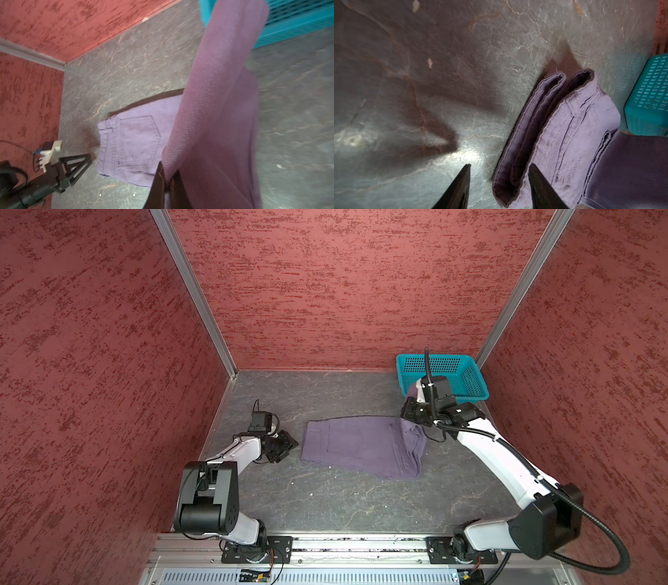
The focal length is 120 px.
depth of the trousers at (569, 136)
(Unit: cm) 16.2 centimetres.
Given 6 centimetres, is point (449, 159) nearer the camera than that? Nope.
Compute the norm of the vector from the trousers at (569, 136) to point (625, 46). (Unit: cm) 25.4 centimetres.
What depth would a depth sensor at the camera report for point (424, 91) (cm)? 7.9 centimetres.
Point (625, 46) is how far from the camera (cm)? 25.4 centimetres.
